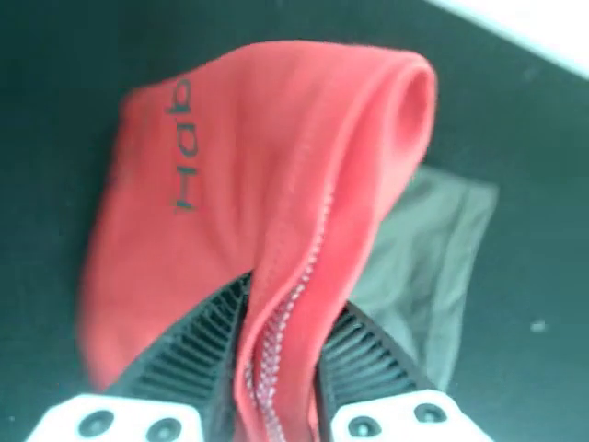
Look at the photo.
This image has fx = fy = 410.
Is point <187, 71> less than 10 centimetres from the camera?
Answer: no
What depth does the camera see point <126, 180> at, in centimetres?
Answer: Along the camera's viewing axis, point <126, 180> is 21.5 centimetres out.
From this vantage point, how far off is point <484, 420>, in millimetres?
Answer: The camera is separated from point <484, 420> by 293 millimetres.
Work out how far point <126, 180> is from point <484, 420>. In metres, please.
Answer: The distance from point <126, 180> to point <484, 420> is 0.282 metres.
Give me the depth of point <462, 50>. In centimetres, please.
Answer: The depth of point <462, 50> is 30.3 centimetres.
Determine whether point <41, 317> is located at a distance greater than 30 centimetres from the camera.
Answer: no
